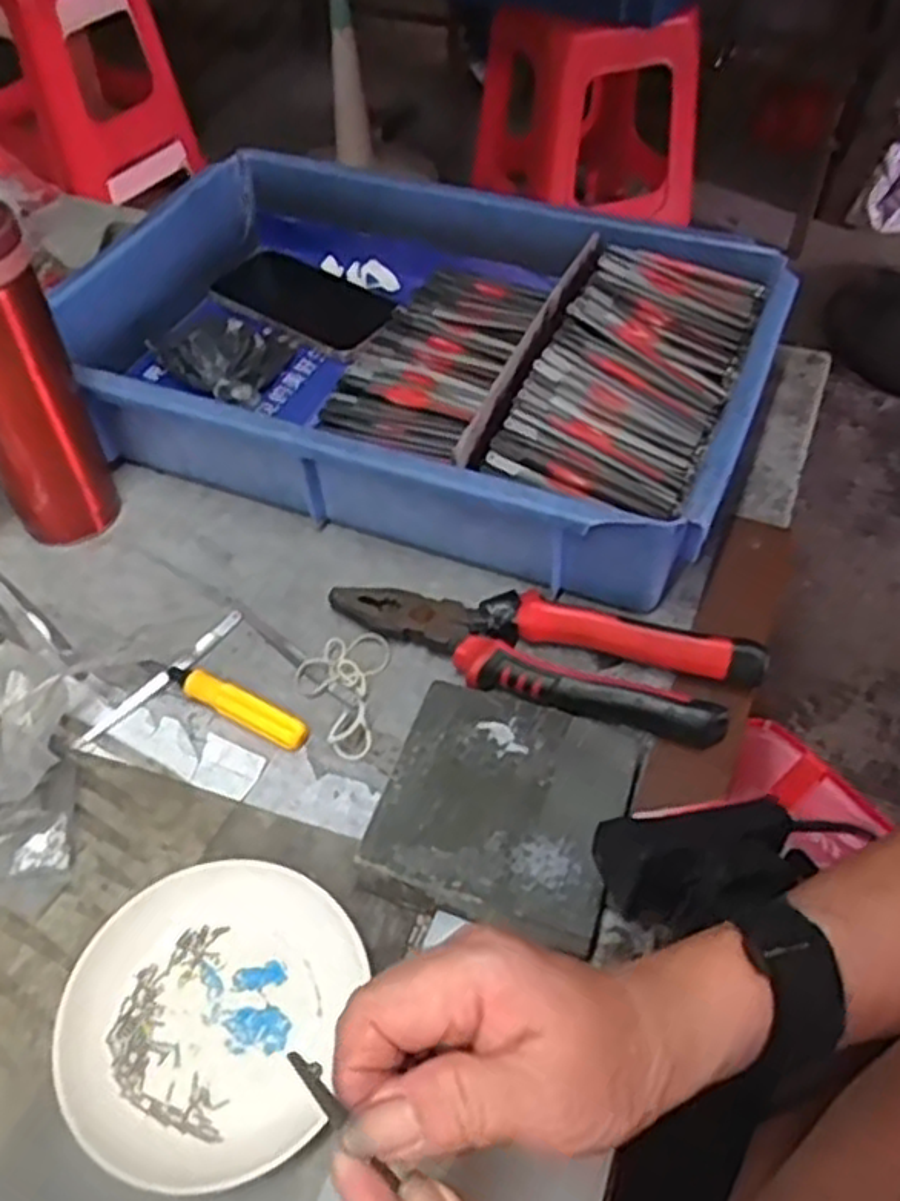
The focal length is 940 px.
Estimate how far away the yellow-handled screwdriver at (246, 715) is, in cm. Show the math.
Edge pixels: (170, 668), (306, 743)
Physical size parallel to the image plane ≈ 7.8 cm
Apparent size = √((306 - 170)² + (743 - 668)²) = 155 px
Distance from the camera = focal length × physical size / apparent size = 940 × 7.8 / 155 = 47.3 cm
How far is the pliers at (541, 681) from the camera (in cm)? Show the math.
Edge pixels: (328, 593), (750, 689)
Physical size parallel to the image plane ≈ 22.3 cm
Apparent size = √((750 - 328)² + (689 - 593)²) = 433 px
Distance from the camera = focal length × physical size / apparent size = 940 × 22.3 / 433 = 48.4 cm
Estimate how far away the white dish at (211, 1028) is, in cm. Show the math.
Edge pixels: (209, 862), (209, 1195)
Physical size parallel to the image plane ≈ 13.2 cm
Apparent size = 1195 - 862 = 333 px
Distance from the camera = focal length × physical size / apparent size = 940 × 13.2 / 333 = 37.3 cm
